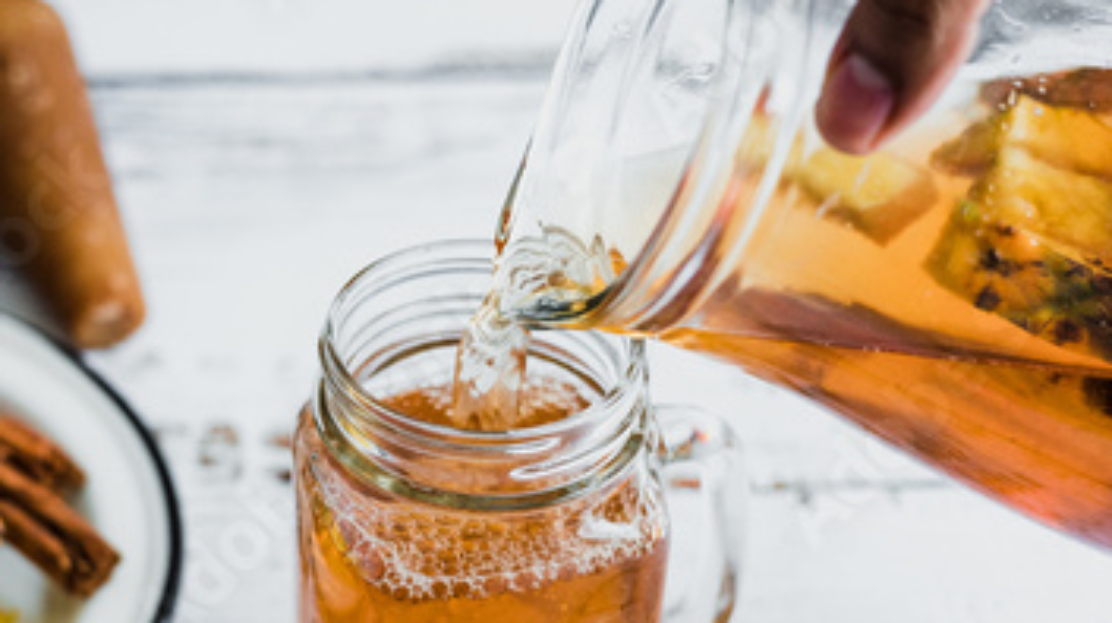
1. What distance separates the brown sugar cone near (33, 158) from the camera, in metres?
0.689 metres, roughly.
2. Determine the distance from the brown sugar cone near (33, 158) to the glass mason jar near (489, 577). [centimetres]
Looks like 25.4 centimetres.
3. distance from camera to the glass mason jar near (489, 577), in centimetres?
It's roughly 49.2 centimetres from the lens.
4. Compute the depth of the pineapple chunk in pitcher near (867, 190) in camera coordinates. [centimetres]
It's roughly 45.1 centimetres from the lens.
